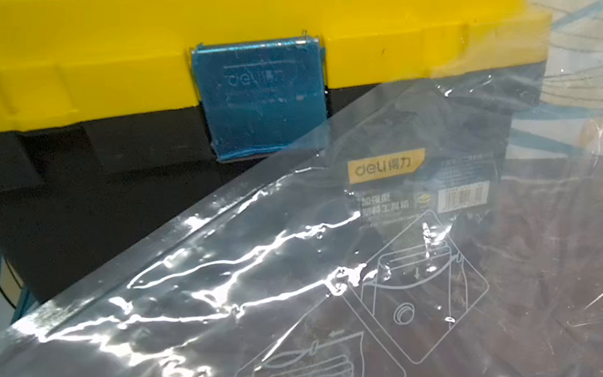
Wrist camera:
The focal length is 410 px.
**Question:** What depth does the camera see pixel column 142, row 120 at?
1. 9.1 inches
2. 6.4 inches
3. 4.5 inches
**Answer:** 1.

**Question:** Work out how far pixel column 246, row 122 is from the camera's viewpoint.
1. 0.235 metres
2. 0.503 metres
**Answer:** 1.

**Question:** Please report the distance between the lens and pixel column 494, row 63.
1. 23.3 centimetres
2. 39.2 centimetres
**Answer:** 1.

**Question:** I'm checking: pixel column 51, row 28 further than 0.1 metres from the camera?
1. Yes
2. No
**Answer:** 1.

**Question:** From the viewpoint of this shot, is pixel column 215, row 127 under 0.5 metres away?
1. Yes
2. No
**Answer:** 1.

